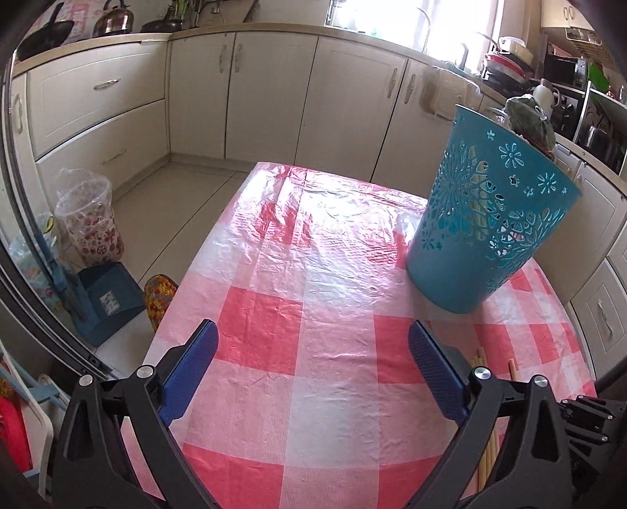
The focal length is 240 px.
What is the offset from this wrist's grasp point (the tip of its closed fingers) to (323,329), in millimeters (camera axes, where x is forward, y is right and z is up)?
(31, 8, -17)

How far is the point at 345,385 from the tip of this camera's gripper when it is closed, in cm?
5.2

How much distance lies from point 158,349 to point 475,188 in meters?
0.230

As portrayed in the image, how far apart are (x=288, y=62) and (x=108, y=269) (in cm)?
104.3

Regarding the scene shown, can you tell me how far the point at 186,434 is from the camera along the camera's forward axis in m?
0.089

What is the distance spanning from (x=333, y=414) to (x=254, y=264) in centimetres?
12.4

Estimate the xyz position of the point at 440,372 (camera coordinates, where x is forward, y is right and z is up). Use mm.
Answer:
(74, 49, -45)

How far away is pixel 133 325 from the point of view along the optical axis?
51.4 cm

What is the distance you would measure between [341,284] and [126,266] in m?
0.799

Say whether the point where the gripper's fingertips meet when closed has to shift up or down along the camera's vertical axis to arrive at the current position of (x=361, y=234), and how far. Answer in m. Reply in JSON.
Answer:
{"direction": "up", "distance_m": 0.056}

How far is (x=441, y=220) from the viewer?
0.557 feet

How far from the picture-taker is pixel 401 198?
32.9 centimetres

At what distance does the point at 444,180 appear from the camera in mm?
162

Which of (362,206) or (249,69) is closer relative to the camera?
(362,206)

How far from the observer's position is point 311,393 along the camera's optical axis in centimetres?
12.7

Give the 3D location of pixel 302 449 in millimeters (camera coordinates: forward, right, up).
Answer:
(100, -5, -106)

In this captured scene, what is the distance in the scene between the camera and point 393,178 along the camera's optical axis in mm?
1054

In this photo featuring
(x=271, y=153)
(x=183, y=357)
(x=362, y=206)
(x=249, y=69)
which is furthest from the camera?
(x=271, y=153)

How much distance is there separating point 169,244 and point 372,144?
91.9cm

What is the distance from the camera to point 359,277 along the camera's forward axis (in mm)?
205

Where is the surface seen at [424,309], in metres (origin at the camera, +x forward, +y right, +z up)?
(0.192, 0.098, -0.048)

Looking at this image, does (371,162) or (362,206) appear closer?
(362,206)

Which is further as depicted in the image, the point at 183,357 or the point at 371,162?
the point at 371,162

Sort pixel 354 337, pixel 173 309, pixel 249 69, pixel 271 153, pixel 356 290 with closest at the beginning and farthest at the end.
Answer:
pixel 173 309
pixel 354 337
pixel 356 290
pixel 249 69
pixel 271 153

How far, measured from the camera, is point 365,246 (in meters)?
0.236

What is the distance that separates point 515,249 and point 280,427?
19.4 centimetres

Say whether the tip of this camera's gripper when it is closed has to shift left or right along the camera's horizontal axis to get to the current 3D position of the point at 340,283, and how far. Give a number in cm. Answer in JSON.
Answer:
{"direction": "right", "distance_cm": 2.3}
